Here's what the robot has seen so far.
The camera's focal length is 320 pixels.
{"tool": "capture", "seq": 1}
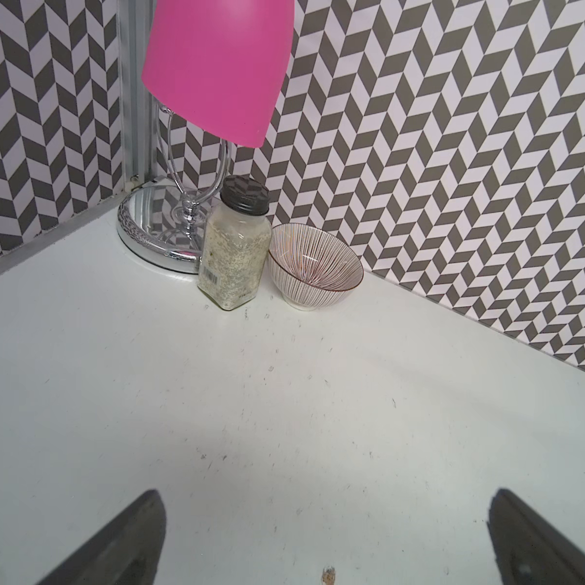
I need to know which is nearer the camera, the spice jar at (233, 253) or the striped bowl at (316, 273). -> the spice jar
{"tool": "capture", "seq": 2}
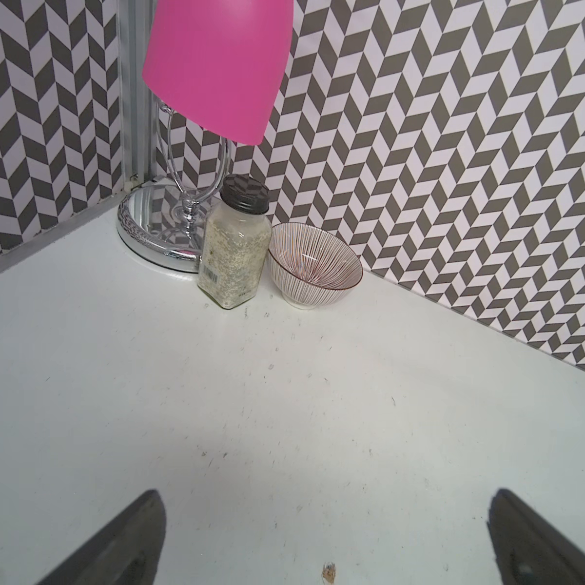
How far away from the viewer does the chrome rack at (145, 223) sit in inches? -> 14.5 inches
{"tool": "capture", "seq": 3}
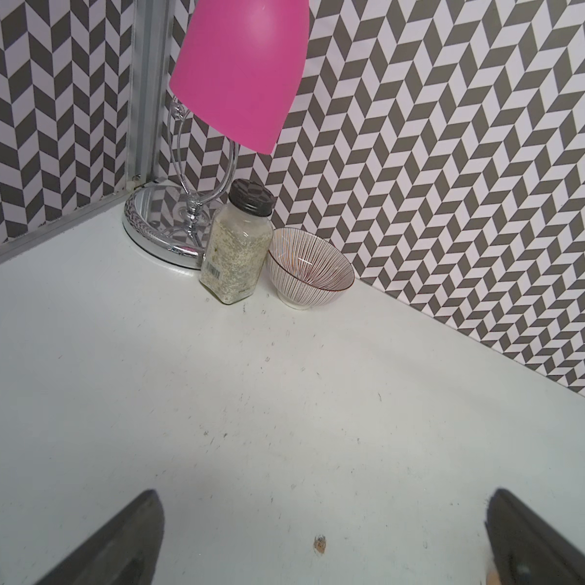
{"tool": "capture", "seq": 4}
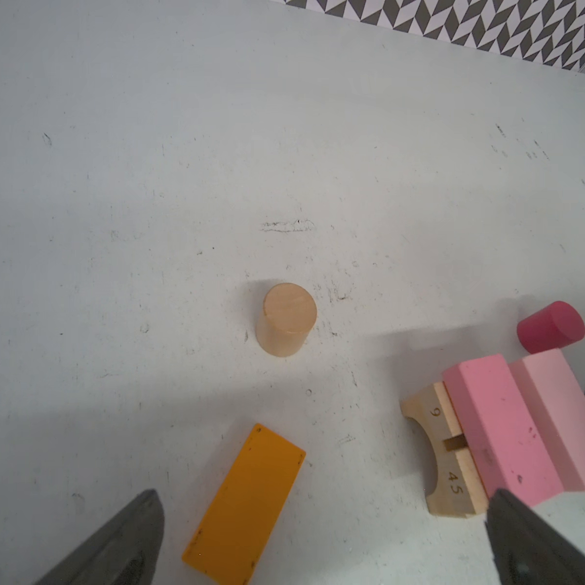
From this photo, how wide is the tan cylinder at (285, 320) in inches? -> 1.1 inches
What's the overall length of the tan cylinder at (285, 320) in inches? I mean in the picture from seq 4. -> 1.6 inches
